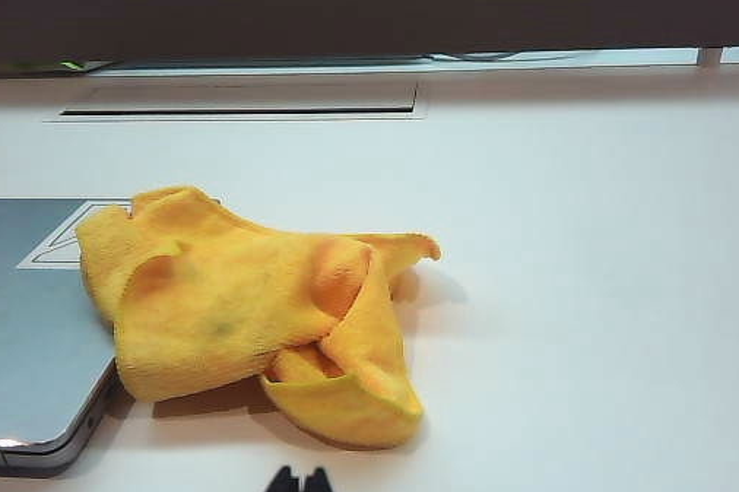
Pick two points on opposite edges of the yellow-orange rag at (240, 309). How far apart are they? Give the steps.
Actual size: about 16.6 cm
Edge pixels: (83, 277), (402, 343)
Size in pixels = sqrt((402 - 83)^2 + (343 - 277)^2) = 326 px
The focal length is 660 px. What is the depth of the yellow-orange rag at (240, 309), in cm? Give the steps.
Depth = focal length * actual size / size in pixels = 660 * 16.6 / 326 = 33.6 cm
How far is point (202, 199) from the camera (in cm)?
38.0
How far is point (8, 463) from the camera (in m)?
0.28
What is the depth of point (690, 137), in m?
0.56
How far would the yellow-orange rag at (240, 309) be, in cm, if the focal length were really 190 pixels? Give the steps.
Depth = focal length * actual size / size in pixels = 190 * 16.6 / 326 = 9.7 cm
